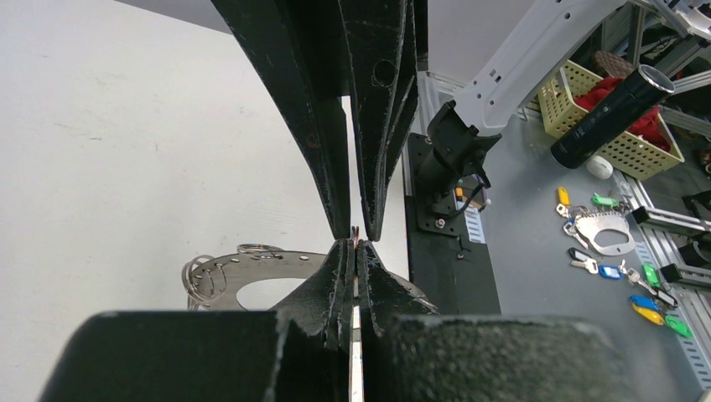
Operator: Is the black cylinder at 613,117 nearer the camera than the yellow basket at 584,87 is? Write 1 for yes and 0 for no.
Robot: 1
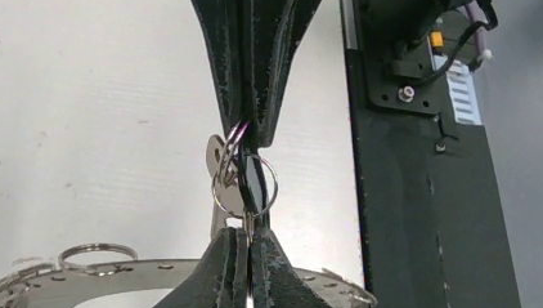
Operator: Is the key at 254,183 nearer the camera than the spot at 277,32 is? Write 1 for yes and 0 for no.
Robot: 0
